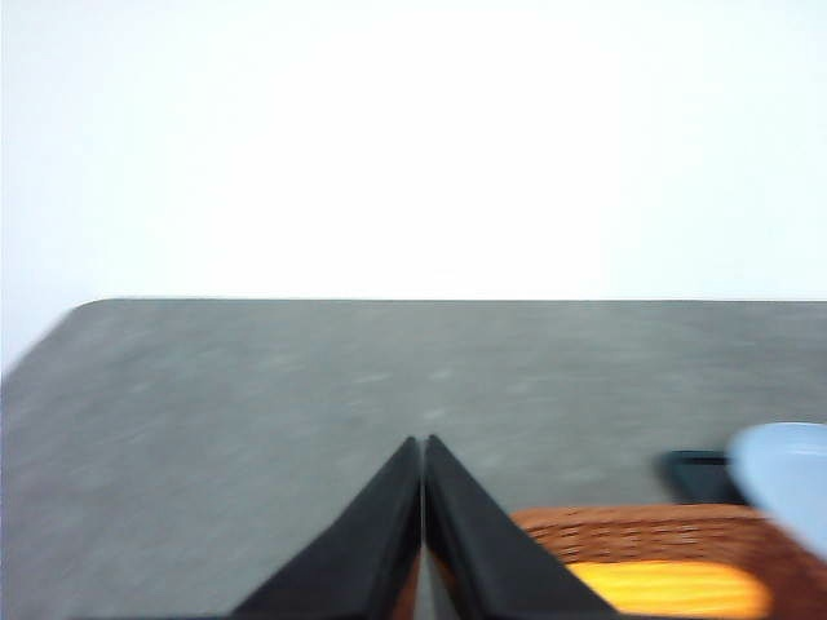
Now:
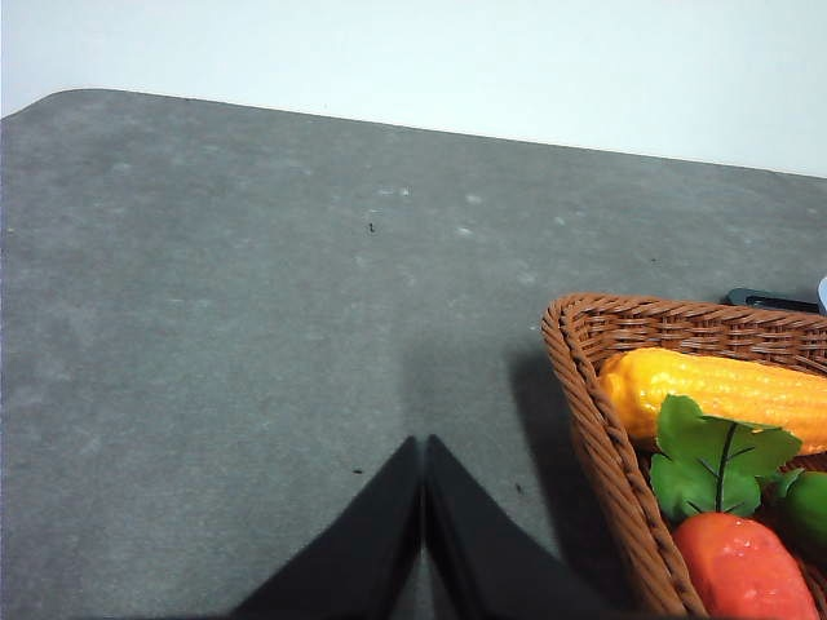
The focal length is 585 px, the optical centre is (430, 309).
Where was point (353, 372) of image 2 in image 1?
hidden
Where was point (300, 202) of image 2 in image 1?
[291, 403]
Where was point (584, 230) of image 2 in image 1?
[538, 397]
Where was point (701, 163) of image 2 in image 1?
[641, 301]
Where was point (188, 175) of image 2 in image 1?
[194, 388]
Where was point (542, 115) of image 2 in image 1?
[496, 278]
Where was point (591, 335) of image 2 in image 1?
hidden
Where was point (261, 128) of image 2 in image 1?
[254, 322]
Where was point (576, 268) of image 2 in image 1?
[531, 441]
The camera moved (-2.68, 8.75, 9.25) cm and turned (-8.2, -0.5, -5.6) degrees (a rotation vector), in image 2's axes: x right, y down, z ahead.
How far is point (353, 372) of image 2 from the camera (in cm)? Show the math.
Match in image 1: hidden, so can't triangulate
Depth by eye ≈ 32.7 cm
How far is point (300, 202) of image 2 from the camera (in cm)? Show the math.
Match in image 1: (291, 403)
Lens distortion: small
With the camera's turn undone = (291, 403) rotated by (8.2, 0.5, 5.6) degrees = (294, 305)
Parallax in y = 305 - 202 = 103 px
Pixels from centre = 305 - 309 = -4 px
Depth = (focal length * move down - pixels from centre * move ahead) / parallax = (585 * 8.75 - (-4) * 9.25) / 103 = (5118.75 - (-37)) / 103 = 5155.75 / 103 = 50.1 cm
